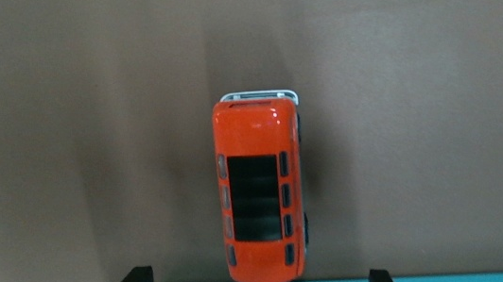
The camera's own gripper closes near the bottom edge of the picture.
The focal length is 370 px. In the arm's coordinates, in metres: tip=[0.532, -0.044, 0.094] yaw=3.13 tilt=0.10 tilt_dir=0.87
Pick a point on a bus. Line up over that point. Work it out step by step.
Bus: pixel (258, 200)
Going straight down, the gripper lands at: (272, 241)
Error right in the picture ≈ -0.007 m
Error up in the picture ≈ 0.024 m
Picture right, in the arm's axes = (cos(yaw), sin(yaw)) = (cos(3.13), sin(3.13)) = (-1.000, 0.012)
Picture up, in the arm's axes = (-sin(yaw), cos(yaw)) = (-0.012, -1.000)
Move = error right × picture right + error up × picture up = -0.007 × (-1.000, 0.012) + 0.024 × (-0.012, -1.000) = (0.007, -0.024) m
Goal = tip + move = (0.532, -0.044) + (0.007, -0.024) = (0.539, -0.068) m
Length of the move = √(0.007² + (-0.024)²) = 0.025 m
Already lined up (within 0.02 m)? 0.025 ≥ 0.02, so no
